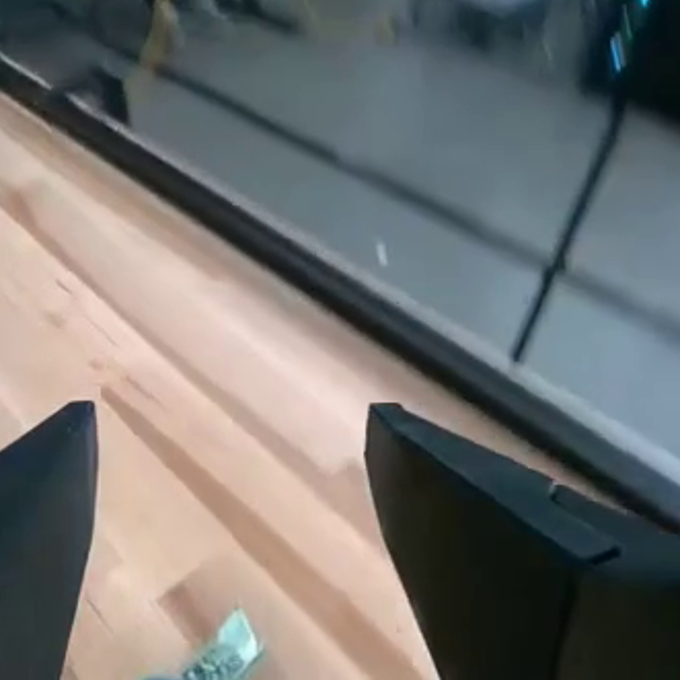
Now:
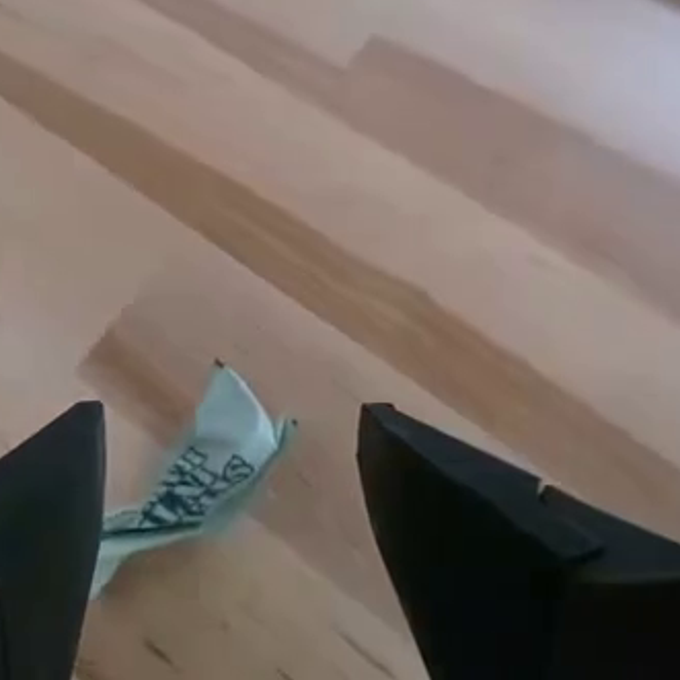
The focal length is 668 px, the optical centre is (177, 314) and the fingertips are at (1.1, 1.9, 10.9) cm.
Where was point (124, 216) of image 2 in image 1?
[200, 525]
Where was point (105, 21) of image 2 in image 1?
[210, 422]
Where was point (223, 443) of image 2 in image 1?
[229, 648]
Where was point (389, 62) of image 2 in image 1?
[353, 477]
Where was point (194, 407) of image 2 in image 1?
[217, 629]
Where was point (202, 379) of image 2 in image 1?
[225, 614]
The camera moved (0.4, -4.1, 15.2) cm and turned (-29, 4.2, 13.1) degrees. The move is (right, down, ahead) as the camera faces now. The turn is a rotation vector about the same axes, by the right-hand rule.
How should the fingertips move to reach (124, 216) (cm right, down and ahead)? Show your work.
Same point in image 1: (200, 525)
Lens distortion: small
Corrected for the turn = (200, 525) rotated by (29, -4.2, -13.1) degrees = (158, 176)
Disparity in y = 176 - 216 = -40 px
Pixels from centre = 176 - 314 = -138 px
Depth = (focal length * move down - pixels from centre * move ahead) / disparity = (668 * (-4.1) - (-138) * 15.2) / (-40) = (-2738.8 - (-2097.6)) / (-40) = -641.2 / (-40) = 16.0 cm
Right of the camera = (x - centre x) * depth / focal length = (124 - 177) * 16.0 / 668 = -1.3 cm
Down from the camera = (y - centre y) * depth / focal length = (216 - 314) * 16.0 / 668 = -2.3 cm
Offset = (right, down, depth) - fingertips = (-1.3, -2.3, 16.0) - (1.1, 1.9, 10.9) = (-2.4, -4.2, 5.1) cm
Would closing now pinch that exact spot? no
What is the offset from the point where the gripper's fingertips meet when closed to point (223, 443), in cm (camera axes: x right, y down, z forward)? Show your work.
Same point in image 1: (229, 648)
Lens distortion: small
Corrected for the turn = (229, 648) rotated by (29, -4.2, -13.1) degrees = (206, 275)
Disparity in y = 275 - 443 = -168 px
Pixels from centre = 275 - 314 = -39 px
Depth = (focal length * move down - pixels from centre * move ahead) / disparity = (668 * (-4.1) - (-39) * 15.2) / (-168) = (-2738.8 - (-592.8)) / (-168) = -2146 / (-168) = 12.8 cm
Right of the camera = (x - centre x) * depth / focal length = (223 - 177) * 12.8 / 668 = 0.9 cm
Down from the camera = (y - centre y) * depth / focal length = (443 - 314) * 12.8 / 668 = 2.5 cm
Offset = (right, down, depth) - fingertips = (0.9, 2.5, 12.8) - (1.1, 1.9, 10.9) = (-0.2, 0.6, 1.9) cm
Would closing now pinch that exact spot? no
